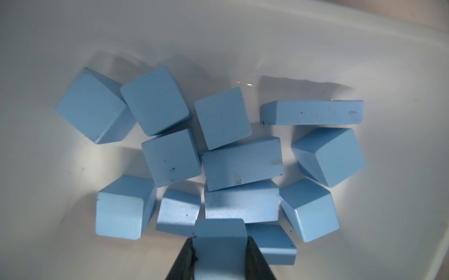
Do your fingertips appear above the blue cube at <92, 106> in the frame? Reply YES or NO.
NO
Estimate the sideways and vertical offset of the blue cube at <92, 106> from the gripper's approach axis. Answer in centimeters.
7.6 centimetres left; 6.8 centimetres up
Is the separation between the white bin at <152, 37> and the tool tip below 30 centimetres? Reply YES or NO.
YES
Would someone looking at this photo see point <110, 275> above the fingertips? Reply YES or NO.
NO
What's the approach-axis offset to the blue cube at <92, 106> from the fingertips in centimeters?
3.2 centimetres
